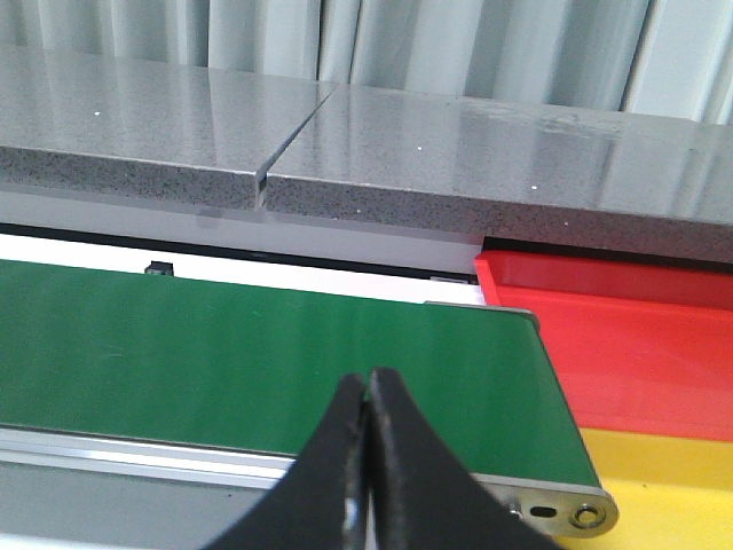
Which way is the red tray near <637, 337>, left or right of the gripper jaws?
=> Right.
